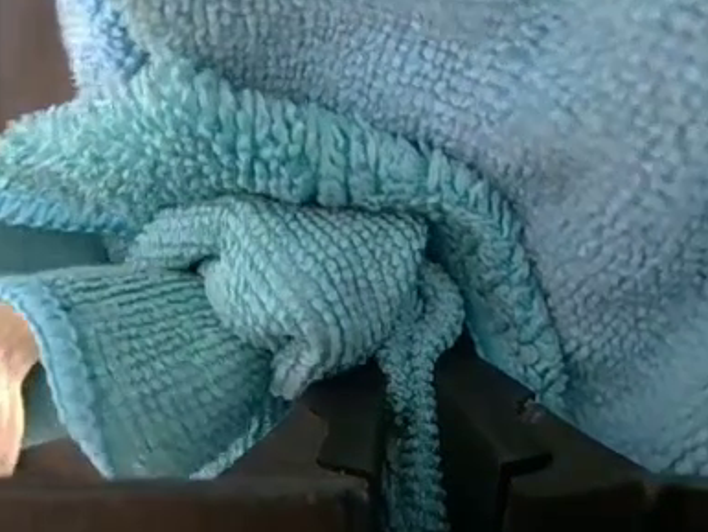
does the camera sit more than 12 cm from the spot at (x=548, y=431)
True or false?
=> false
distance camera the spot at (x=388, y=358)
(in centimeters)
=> Roughly 8.5 cm.
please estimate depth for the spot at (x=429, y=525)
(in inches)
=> Roughly 3.1 in.
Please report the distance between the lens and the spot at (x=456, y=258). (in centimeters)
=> I'd say 9.3 cm.
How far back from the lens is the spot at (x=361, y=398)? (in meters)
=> 0.076 m or so.
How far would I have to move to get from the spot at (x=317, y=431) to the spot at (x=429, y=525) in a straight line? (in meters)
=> About 0.024 m.
